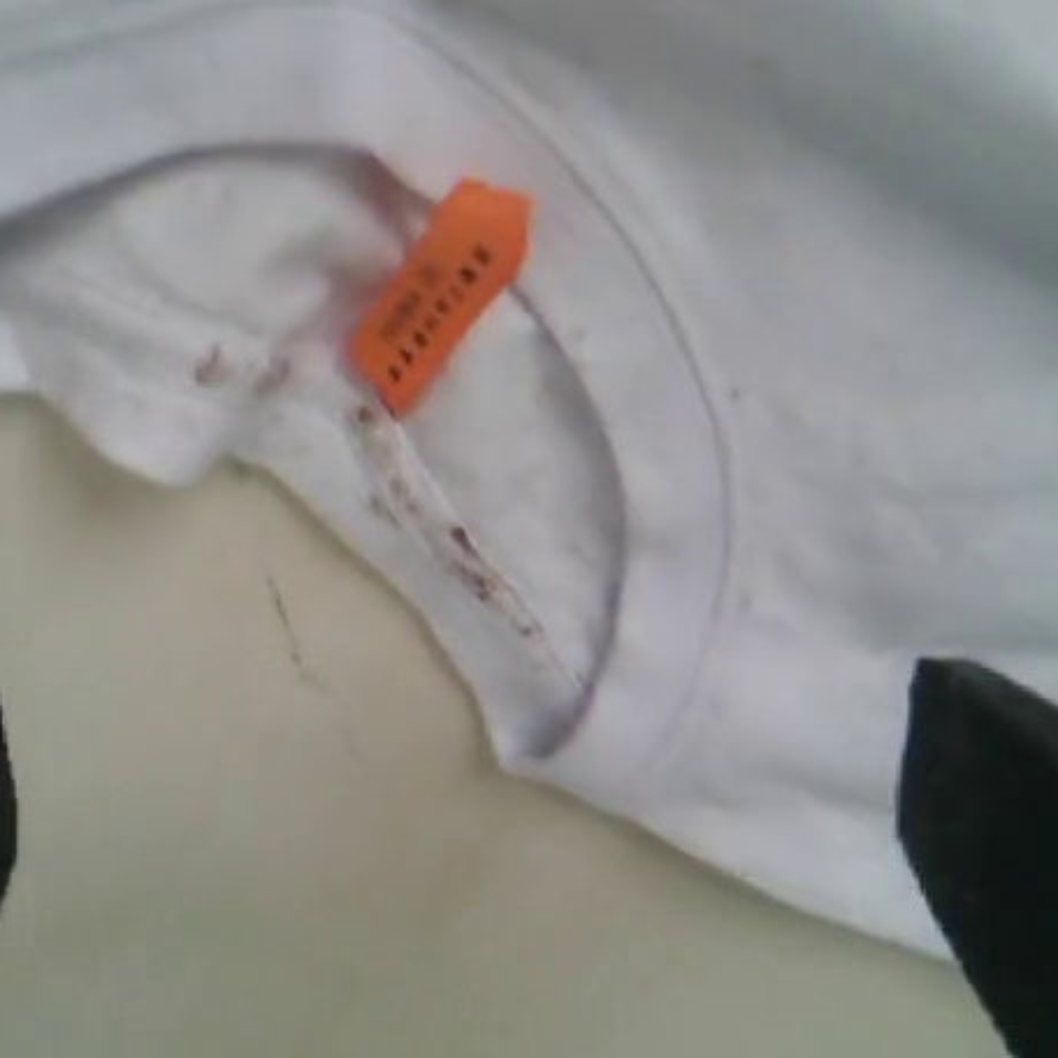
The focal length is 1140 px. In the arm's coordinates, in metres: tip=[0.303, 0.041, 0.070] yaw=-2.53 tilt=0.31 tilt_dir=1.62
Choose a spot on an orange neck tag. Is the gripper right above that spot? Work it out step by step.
Orange neck tag: at (444, 293)
Spot straight below the gripper: (536, 340)
Gap right in the image: about -0.014 m
Gap up in the image: about 0.009 m
Image right, in the arm's axes = (cos(yaw), sin(yaw)) = (cos(-2.53), sin(-2.53)) = (-0.819, -0.574)
Image up, in the arm's axes = (-sin(yaw), cos(yaw)) = (0.574, -0.819)
Move = gap right * image right + gap up * image up = -0.014 * (-0.819, -0.574) + 0.009 * (0.574, -0.819) = (0.017, 0.001) m
Target = tip + move = (0.303, 0.041) + (0.017, 0.001) = (0.320, 0.042) m
Length of the move = sqrt(0.017^2 + 0.001^2) = 0.017 m
Lined up (within 0.02 m)? 0.017 < 0.02, so yes
